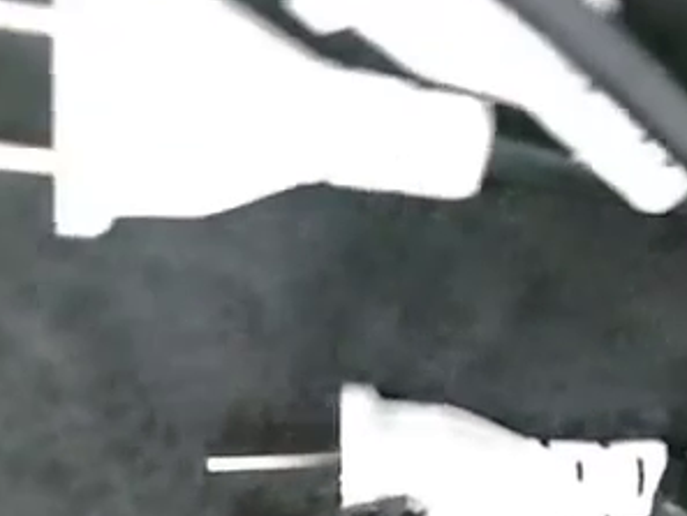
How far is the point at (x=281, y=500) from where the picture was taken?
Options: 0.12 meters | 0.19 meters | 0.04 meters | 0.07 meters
0.12 meters
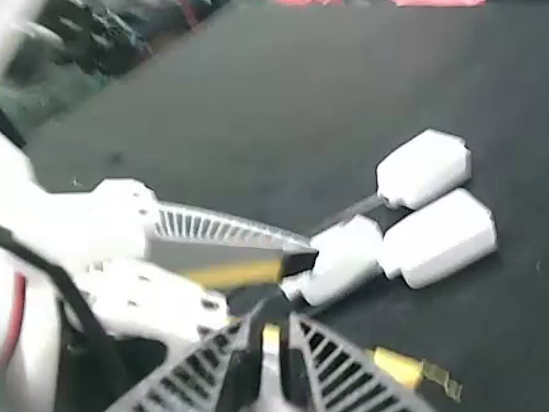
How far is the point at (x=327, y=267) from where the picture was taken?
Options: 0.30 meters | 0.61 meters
0.30 meters
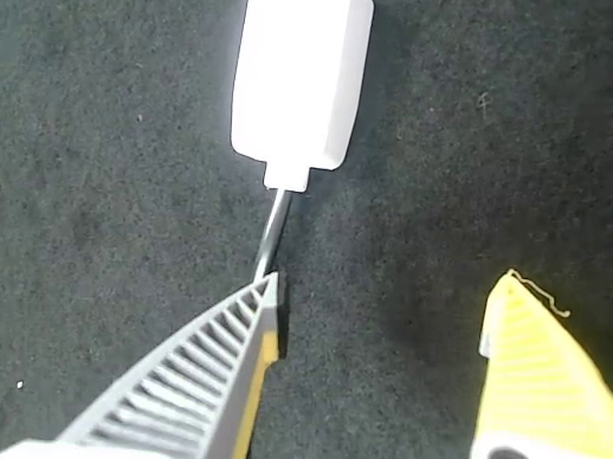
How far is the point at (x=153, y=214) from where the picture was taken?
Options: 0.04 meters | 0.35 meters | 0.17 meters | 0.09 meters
0.17 meters
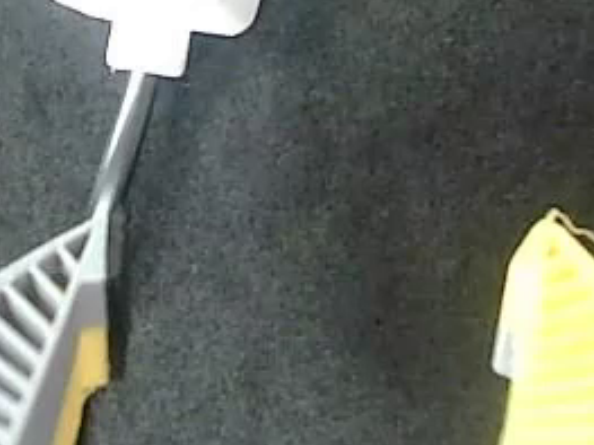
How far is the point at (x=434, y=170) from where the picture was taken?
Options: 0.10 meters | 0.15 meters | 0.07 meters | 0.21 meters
0.15 meters
